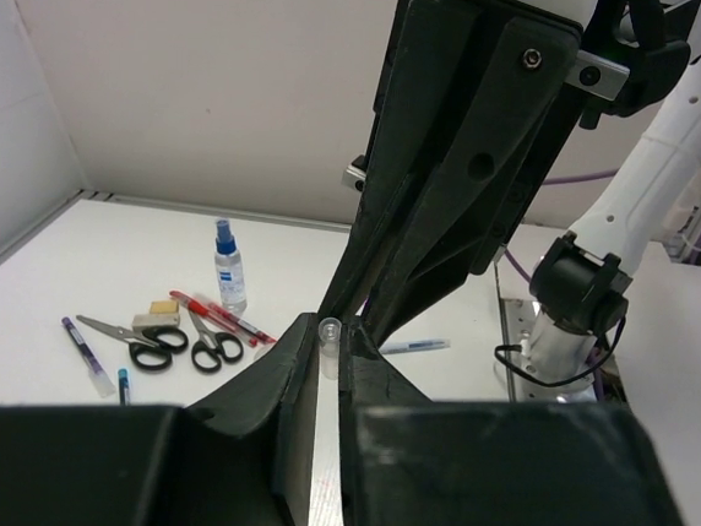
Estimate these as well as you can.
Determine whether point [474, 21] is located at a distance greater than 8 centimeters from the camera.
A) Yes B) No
A
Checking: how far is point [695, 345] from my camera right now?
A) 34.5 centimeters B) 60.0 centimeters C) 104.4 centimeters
B
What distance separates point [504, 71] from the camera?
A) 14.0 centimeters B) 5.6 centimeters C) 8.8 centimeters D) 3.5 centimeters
A
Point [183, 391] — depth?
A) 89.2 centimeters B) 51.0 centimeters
B
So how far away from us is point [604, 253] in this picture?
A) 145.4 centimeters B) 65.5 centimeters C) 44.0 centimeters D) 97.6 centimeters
C
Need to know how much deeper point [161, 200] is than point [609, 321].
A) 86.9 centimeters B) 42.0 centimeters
B
